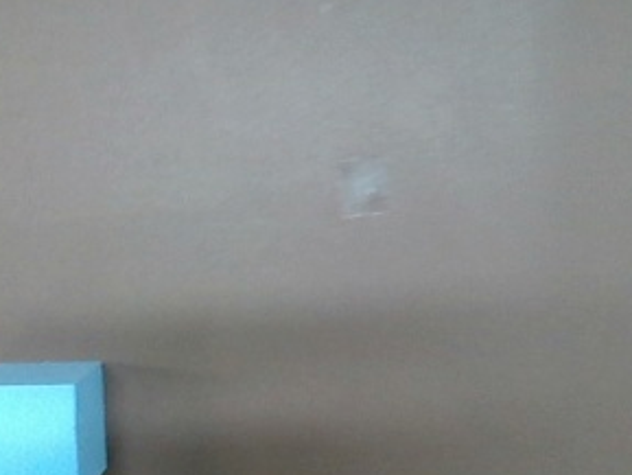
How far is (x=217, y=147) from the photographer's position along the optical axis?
44.6 cm

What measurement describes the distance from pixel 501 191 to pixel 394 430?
13.6 centimetres

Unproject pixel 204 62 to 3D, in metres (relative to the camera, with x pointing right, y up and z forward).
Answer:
(-0.059, 0.091, 0.443)

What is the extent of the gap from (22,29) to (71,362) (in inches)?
7.10

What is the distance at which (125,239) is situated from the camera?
44.6 cm

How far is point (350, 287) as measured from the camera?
453 millimetres

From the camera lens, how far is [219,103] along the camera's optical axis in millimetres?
444

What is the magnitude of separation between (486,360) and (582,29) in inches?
6.83

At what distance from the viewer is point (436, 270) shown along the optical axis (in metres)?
0.46

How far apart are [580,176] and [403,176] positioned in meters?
0.09

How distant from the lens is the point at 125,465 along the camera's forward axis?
0.45 metres

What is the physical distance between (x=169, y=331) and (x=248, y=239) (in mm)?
65

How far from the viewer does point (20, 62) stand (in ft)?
1.44

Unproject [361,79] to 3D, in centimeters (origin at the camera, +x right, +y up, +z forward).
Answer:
(2.2, 8.1, 44.7)

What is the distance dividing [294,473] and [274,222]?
13.6 cm

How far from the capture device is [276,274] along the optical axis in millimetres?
451

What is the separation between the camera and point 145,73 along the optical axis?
1.448 ft

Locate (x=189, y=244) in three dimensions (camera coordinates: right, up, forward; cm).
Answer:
(-6.8, -0.4, 44.8)
